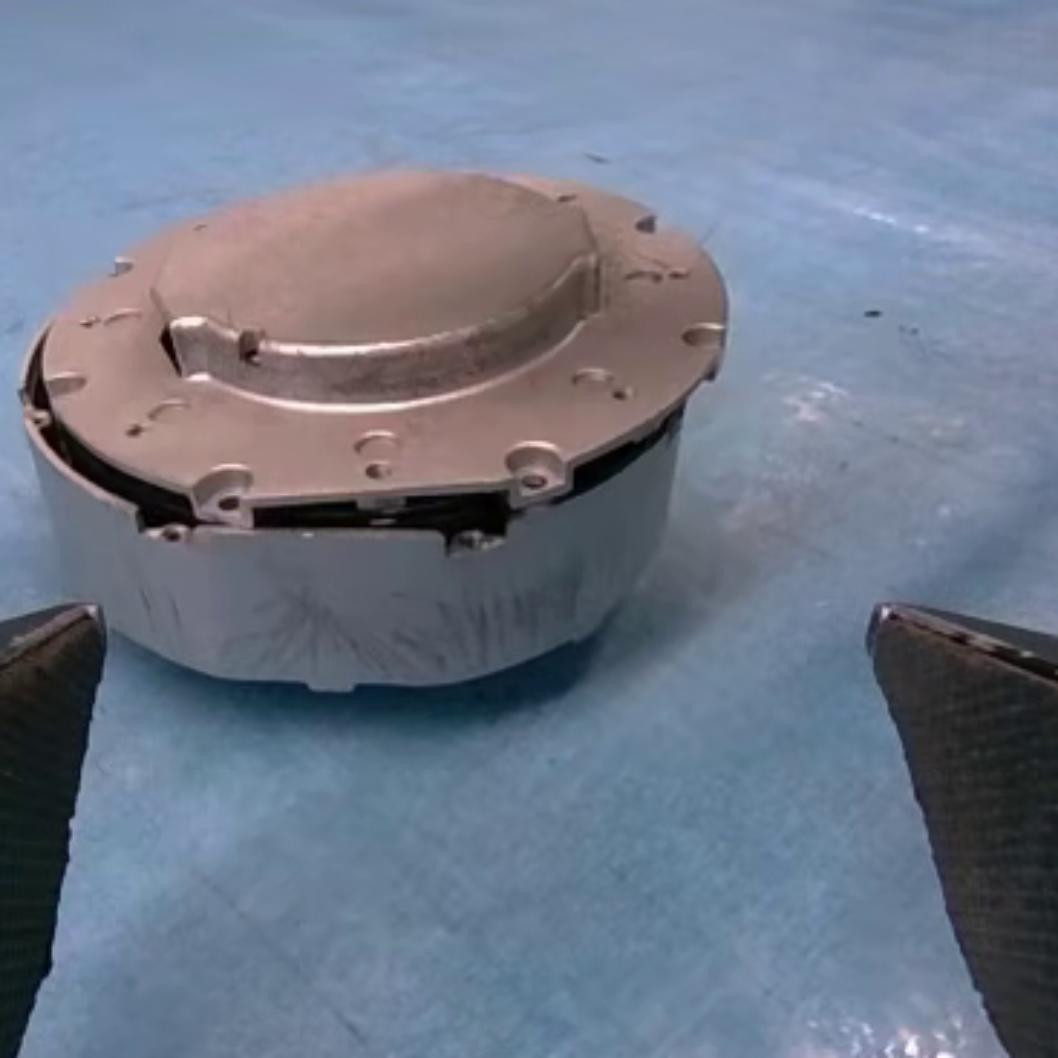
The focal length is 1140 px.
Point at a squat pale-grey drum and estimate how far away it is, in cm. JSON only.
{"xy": [356, 425], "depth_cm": 14.1}
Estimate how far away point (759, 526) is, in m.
0.188
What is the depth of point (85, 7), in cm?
45.4
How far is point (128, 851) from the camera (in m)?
0.138
